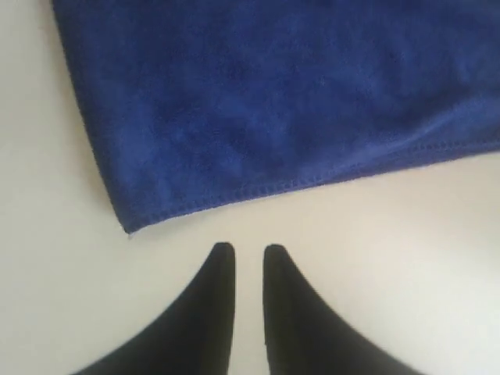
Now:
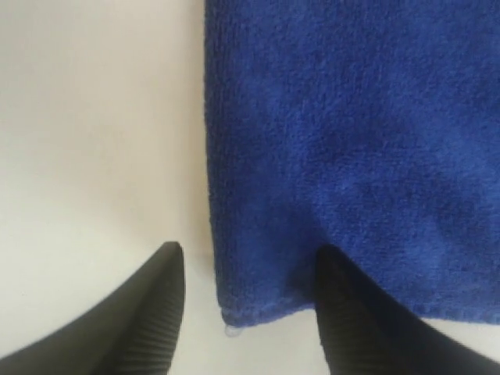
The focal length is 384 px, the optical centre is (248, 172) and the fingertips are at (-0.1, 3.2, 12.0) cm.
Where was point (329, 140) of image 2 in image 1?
[161, 110]
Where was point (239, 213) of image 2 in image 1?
[116, 162]
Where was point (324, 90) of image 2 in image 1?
[149, 82]
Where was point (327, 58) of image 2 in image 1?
[145, 64]
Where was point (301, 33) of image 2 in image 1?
[126, 52]
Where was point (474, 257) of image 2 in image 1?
[255, 158]
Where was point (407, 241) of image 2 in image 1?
[219, 158]
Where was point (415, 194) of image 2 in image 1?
[216, 131]
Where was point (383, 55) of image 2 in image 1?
[176, 58]
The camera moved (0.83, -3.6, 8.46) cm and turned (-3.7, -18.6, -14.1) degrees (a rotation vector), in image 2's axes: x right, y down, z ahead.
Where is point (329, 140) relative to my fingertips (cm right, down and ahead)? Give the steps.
In image 1: (161, 110)
Lens distortion: small
Without the rotation = (161, 110) rotated by (3.7, 18.6, 14.1) degrees = (307, 81)
Parallax in y = 81 - 140 = -59 px
Pixels from centre = 81 - 172 = -91 px
Depth = (focal length * move down - pixels from centre * move ahead) / parallax = (384 * (-3.6) - (-91) * 8.46) / (-59) = (-1382.4 - (-769.86)) / (-59) = -612.54 / (-59) = 10.4 cm
Right of the camera = (x - centre x) * depth / focal length = (329 - 248) * 10.4 / 384 = 2.2 cm
Down from the camera = (y - centre y) * depth / focal length = (140 - 172) * 10.4 / 384 = -0.9 cm
From the fingertips = (right, down, depth) - fingertips = (2.2, -0.9, 10.4) - (-0.1, 3.2, 12.0) = (2.3, -4.1, -1.6) cm
Would closing now pinch that exact spot? no
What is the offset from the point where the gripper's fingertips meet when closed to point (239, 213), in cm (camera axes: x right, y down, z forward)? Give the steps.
In image 1: (116, 162)
Lens distortion: small
Without the rotation = (116, 162) rotated by (3.7, 18.6, 14.1) degrees = (253, 123)
Parallax in y = 123 - 213 = -90 px
Pixels from centre = 123 - 172 = -49 px
Depth = (focal length * move down - pixels from centre * move ahead) / parallax = (384 * (-3.6) - (-49) * 8.46) / (-90) = (-1382.4 - (-414.54)) / (-90) = -967.86 / (-90) = 10.8 cm
Right of the camera = (x - centre x) * depth / focal length = (239 - 248) * 10.8 / 384 = -0.3 cm
Down from the camera = (y - centre y) * depth / focal length = (213 - 172) * 10.8 / 384 = 1.2 cm
From the fingertips = (right, down, depth) - fingertips = (-0.3, 1.2, 10.8) - (-0.1, 3.2, 12.0) = (-0.2, -2.0, -1.2) cm
Would closing now pinch that exact spot? no
